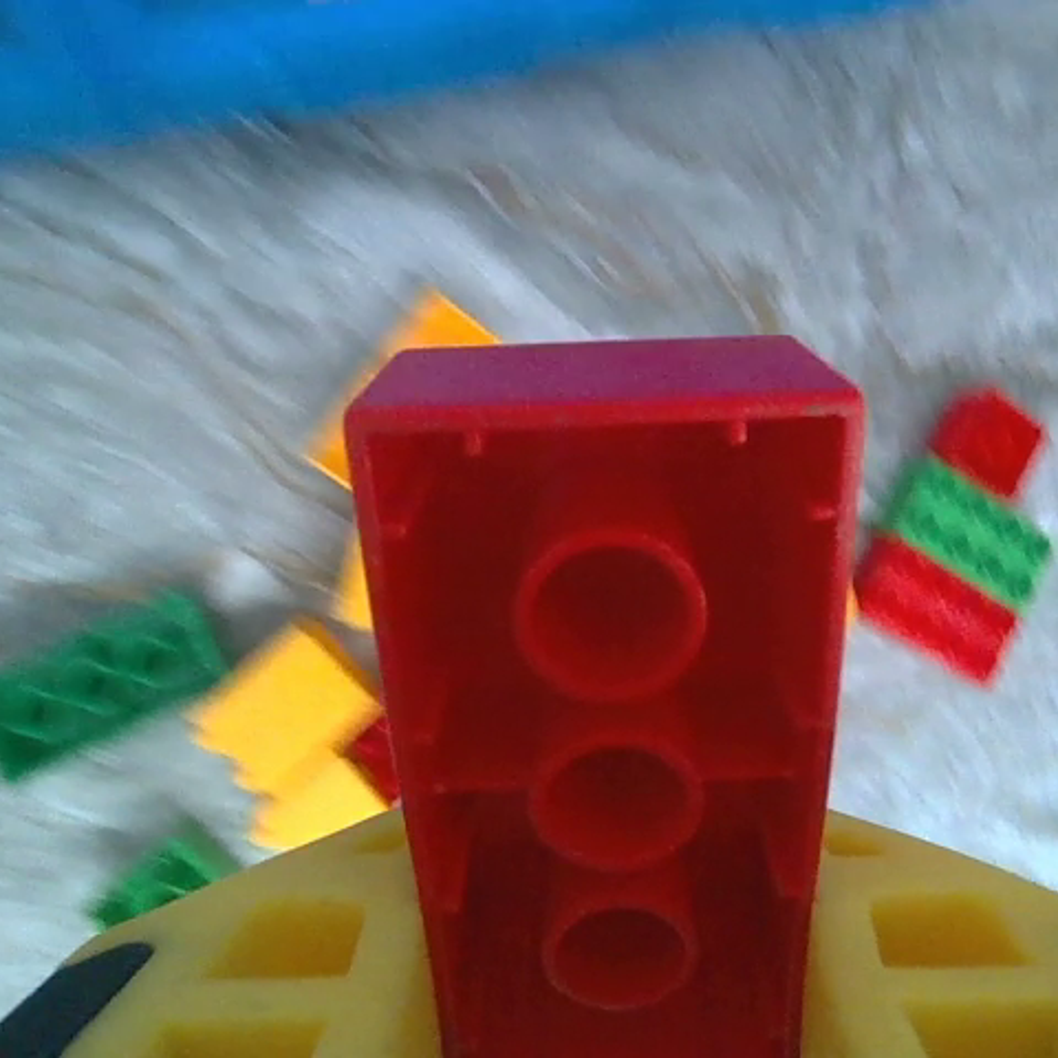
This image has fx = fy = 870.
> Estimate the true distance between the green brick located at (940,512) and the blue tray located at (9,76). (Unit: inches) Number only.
11.9
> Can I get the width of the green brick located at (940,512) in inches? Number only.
1.2
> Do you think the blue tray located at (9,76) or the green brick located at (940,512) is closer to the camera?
blue tray
